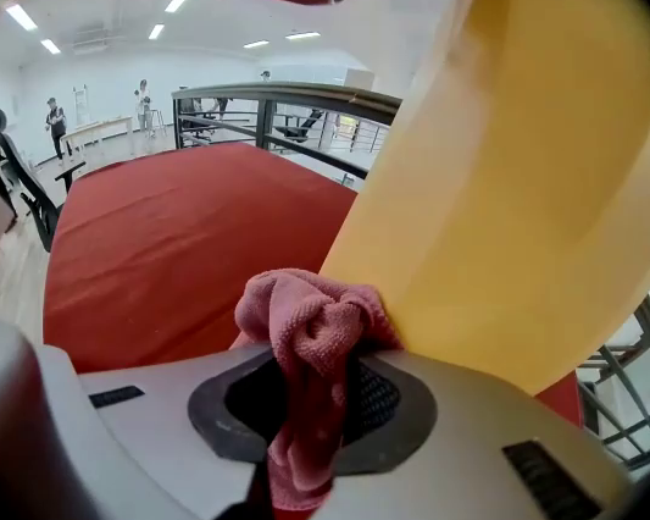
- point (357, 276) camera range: 9.5 centimeters
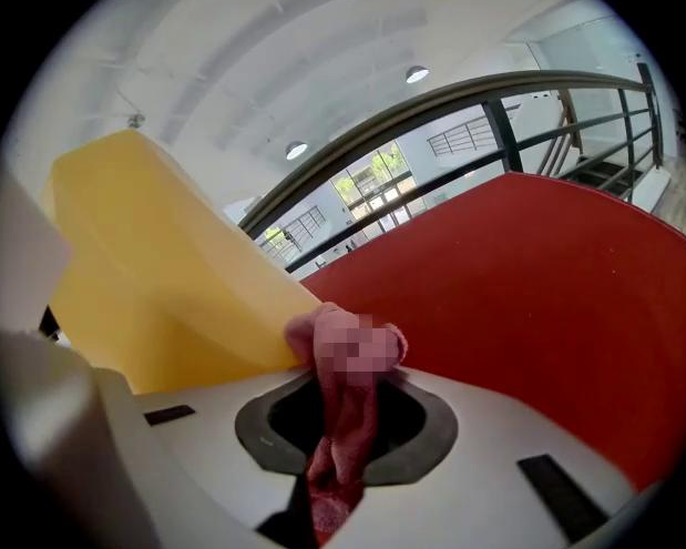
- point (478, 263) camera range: 16.3 centimeters
